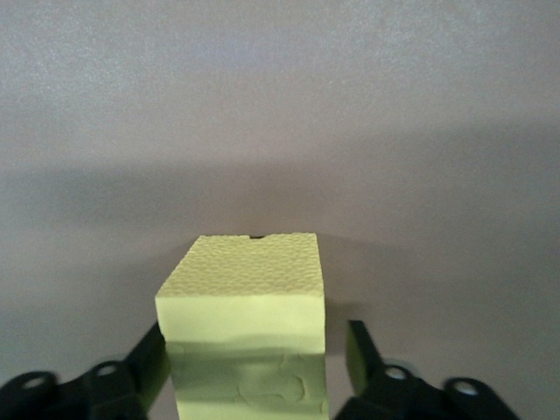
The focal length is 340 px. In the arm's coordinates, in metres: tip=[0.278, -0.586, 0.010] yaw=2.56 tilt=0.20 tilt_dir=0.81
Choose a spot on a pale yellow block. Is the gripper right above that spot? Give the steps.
Pale yellow block: pixel (243, 319)
Going straight down, the gripper lands at: (261, 341)
Error right in the image ~ -0.001 m
Error up in the image ~ 0.039 m
Image right, in the arm's axes = (cos(yaw), sin(yaw)) = (cos(2.56), sin(2.56)) = (-0.836, 0.549)
Image up, in the arm's axes = (-sin(yaw), cos(yaw)) = (-0.549, -0.836)
Move = error right * image right + error up * image up = -0.001 * (-0.836, 0.549) + 0.039 * (-0.549, -0.836) = (-0.021, -0.033) m
New position = tip + move = (0.278, -0.586) + (-0.021, -0.033) = (0.257, -0.619) m
Distance to move = sqrt((-0.021)**2 + (-0.033)**2) = 0.039 m
Lined up (within 0.02 m)? 0.039 >= 0.02, so no
